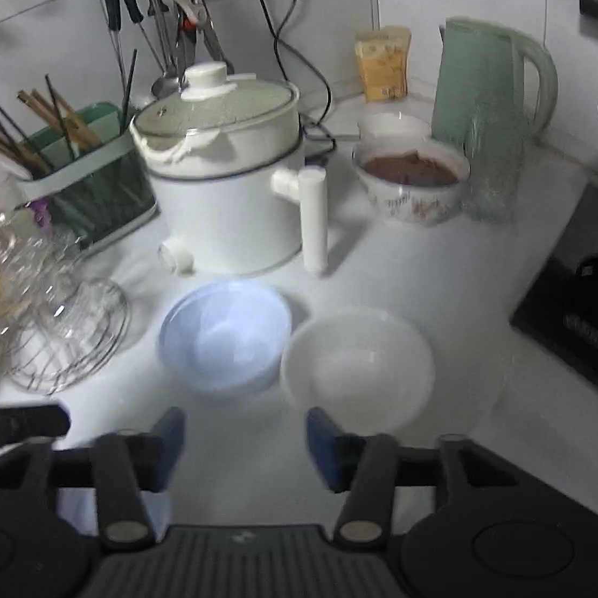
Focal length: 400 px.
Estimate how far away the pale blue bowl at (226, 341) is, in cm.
37.6
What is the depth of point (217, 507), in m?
0.282
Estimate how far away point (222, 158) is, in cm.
32.9
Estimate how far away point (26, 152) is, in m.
0.398
